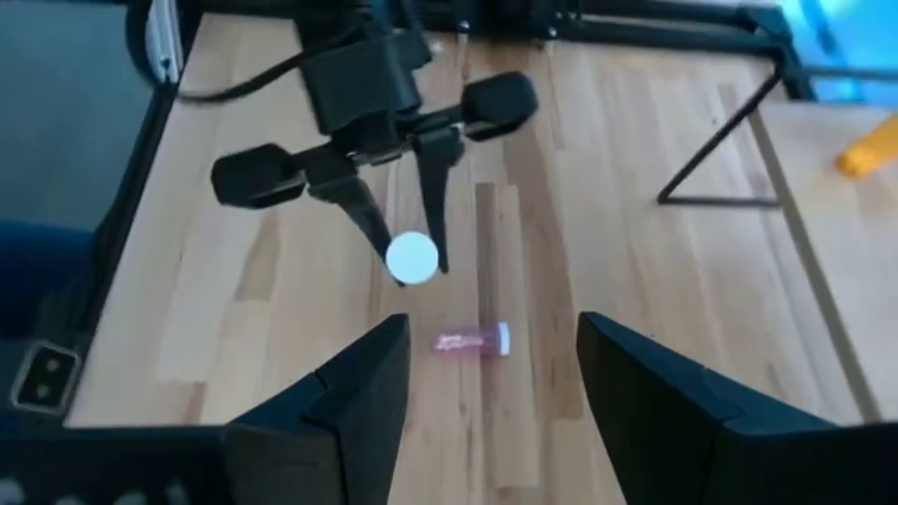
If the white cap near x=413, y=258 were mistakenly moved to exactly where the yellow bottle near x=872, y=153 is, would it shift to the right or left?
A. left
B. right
B
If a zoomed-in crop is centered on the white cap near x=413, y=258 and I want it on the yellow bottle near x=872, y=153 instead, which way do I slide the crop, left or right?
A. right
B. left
A
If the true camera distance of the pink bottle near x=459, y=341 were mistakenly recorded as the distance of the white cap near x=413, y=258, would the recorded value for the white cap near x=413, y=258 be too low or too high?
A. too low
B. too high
B
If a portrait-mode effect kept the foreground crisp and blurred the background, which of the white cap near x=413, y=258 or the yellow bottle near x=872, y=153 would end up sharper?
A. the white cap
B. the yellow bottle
A
